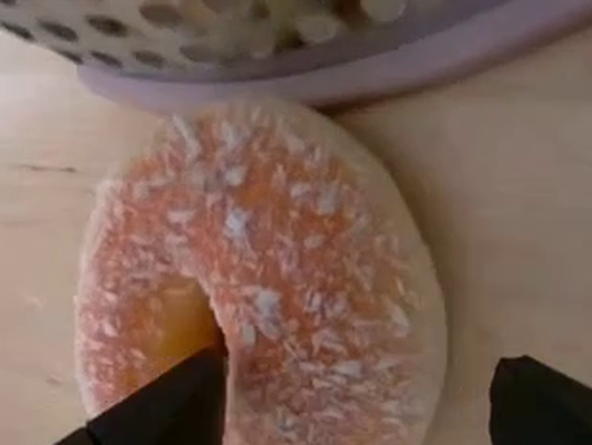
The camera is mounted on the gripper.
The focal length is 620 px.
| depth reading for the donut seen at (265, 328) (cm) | 11.3 |
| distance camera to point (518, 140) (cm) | 11.7 |
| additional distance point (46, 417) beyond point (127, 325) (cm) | 6.3 |
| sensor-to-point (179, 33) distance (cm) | 11.7 |
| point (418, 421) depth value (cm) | 11.2 |
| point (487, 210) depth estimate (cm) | 12.0 |
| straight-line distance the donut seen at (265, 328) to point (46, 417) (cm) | 11.2 |
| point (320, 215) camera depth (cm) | 11.2 |
